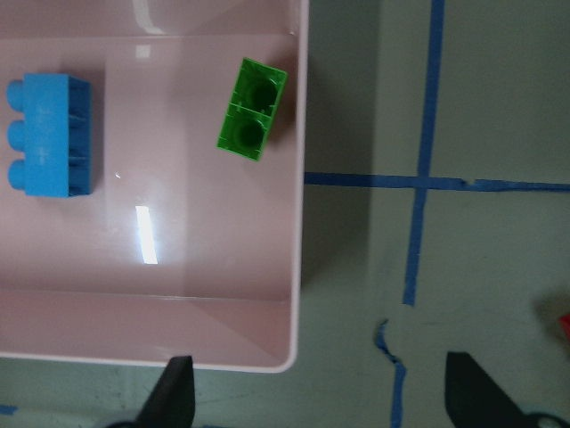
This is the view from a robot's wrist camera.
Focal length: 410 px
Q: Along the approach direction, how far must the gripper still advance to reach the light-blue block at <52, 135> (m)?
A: 0.17 metres
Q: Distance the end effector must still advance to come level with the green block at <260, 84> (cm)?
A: 17 centimetres
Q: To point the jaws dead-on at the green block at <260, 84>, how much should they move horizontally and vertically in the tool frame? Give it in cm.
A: Left 3 centimetres, then up 14 centimetres
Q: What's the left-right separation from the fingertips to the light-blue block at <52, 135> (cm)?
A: Left 19 centimetres
